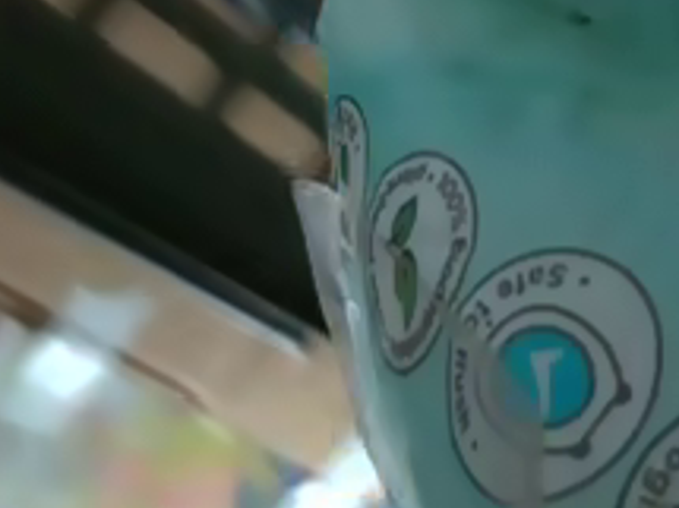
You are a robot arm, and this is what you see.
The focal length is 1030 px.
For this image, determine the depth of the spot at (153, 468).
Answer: 34.5in or so.
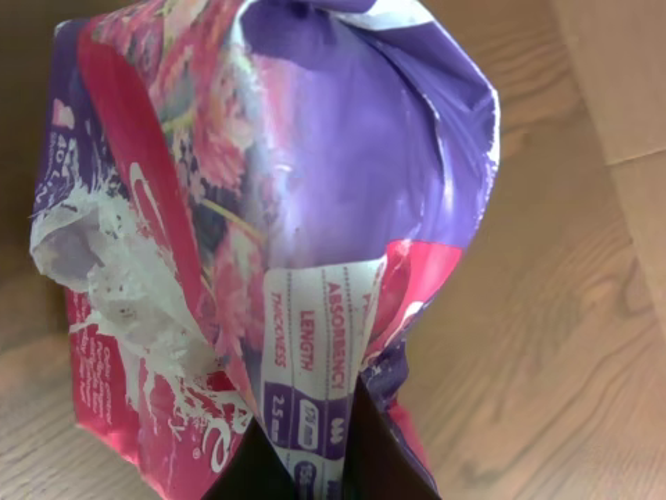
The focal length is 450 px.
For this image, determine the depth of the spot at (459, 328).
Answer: 13.7in or so.
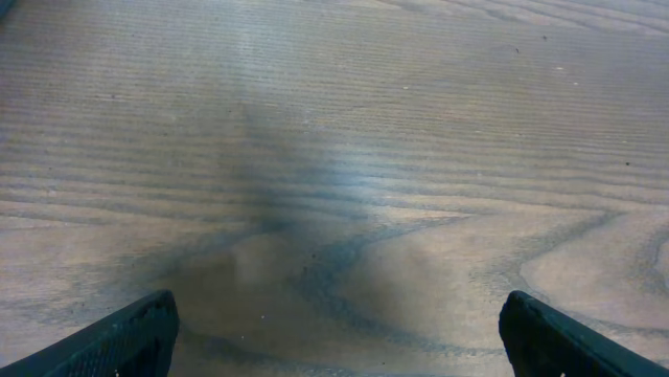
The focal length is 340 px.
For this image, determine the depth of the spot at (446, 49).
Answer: 10.5in or so.
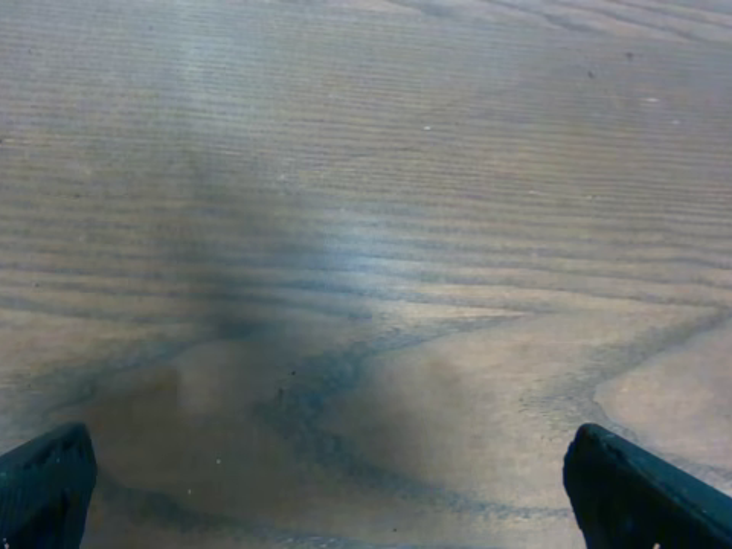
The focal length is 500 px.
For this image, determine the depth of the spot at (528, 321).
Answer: 8.4in or so.
